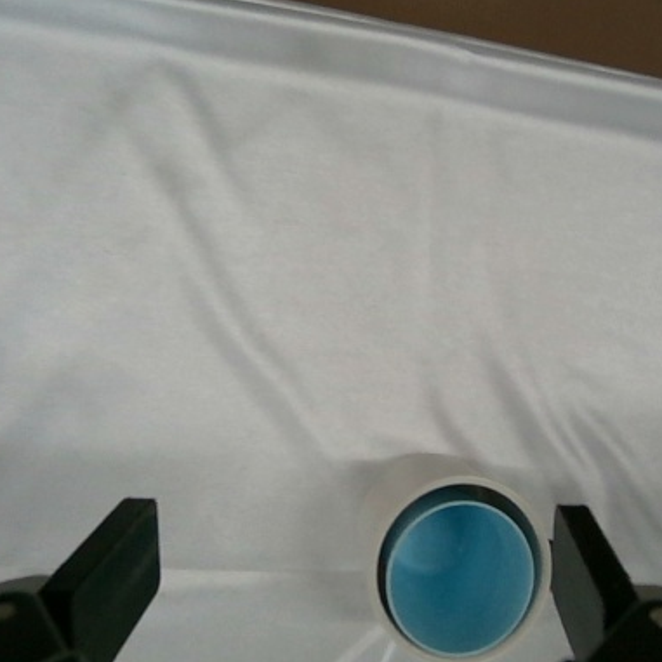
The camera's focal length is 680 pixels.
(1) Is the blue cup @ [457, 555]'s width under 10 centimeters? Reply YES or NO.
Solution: YES
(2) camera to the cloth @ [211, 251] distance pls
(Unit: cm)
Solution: 41.0 centimeters
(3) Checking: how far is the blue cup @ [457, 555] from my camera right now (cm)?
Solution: 41.0 centimeters
